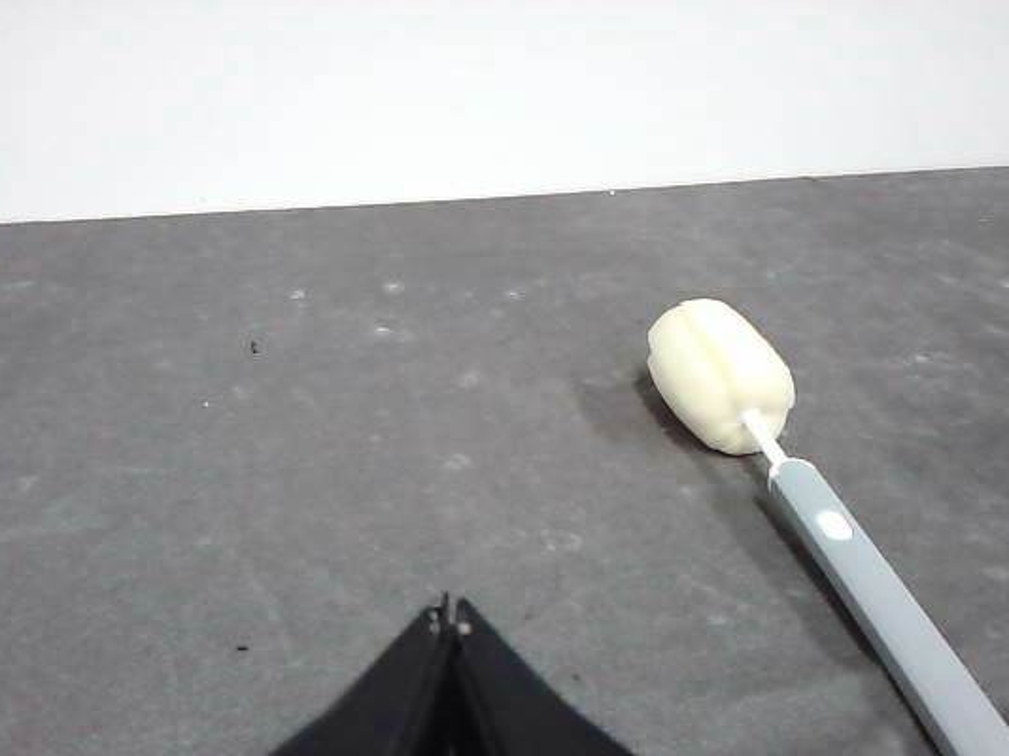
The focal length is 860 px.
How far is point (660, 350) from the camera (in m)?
0.414
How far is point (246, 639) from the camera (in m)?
0.297
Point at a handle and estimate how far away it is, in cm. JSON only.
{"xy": [953, 707], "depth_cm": 25.7}
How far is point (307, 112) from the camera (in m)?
0.695
